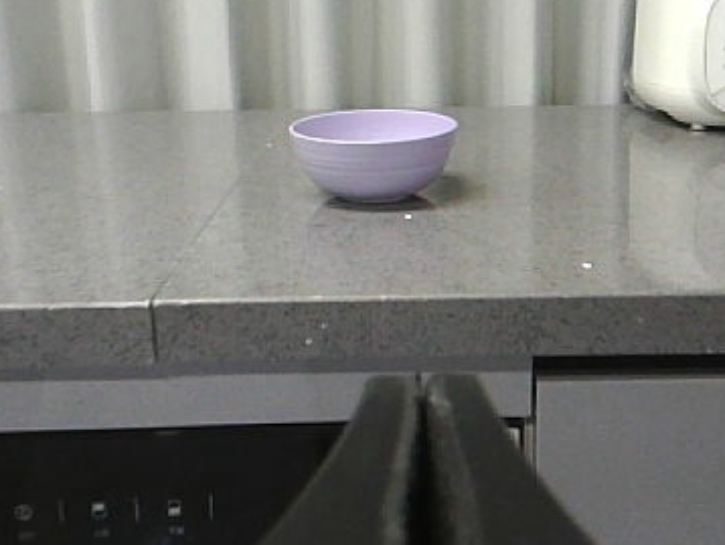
Input: Which is closer to the camera if you compare the spot at (399,207) and the spot at (252,321)?
Output: spot at (252,321)
Input: How far off is the spot at (399,169) from whoever took this picture? (Unit: cm) Digits only.
Output: 73.7
Input: quick check: the spot at (225,47) or the spot at (35,317) closer to cam?
Output: spot at (35,317)
Input: Depth reading at the spot at (410,13)? (Unit: cm) Digits only.
Output: 115.6
